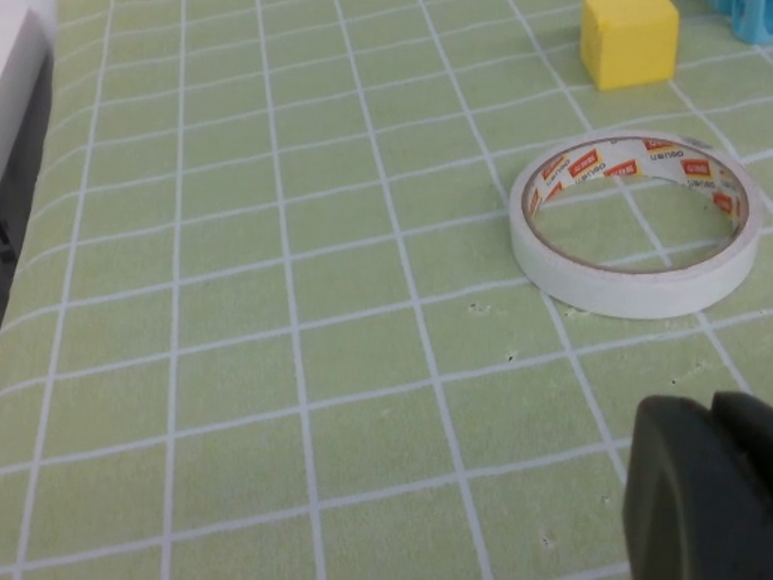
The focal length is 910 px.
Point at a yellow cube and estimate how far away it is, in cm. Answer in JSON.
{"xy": [628, 21], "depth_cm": 43.4}
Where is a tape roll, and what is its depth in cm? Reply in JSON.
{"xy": [598, 288], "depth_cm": 33.7}
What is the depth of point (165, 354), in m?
0.365
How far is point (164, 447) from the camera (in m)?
0.330
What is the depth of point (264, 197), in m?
0.436
